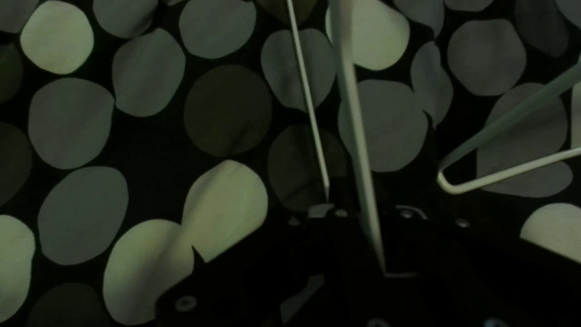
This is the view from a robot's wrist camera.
Seen from the camera, the spot at 135,28 lies at a depth of 8 inches.
Along the camera's viewing axis, the spot at 553,29 is 9 inches out.
From where the picture was taken, the spot at 563,175 is about 9 inches away.
From where the picture was taken, the spot at 515,231 is about 8 inches away.
The spot at 337,154 is at a depth of 7 inches.
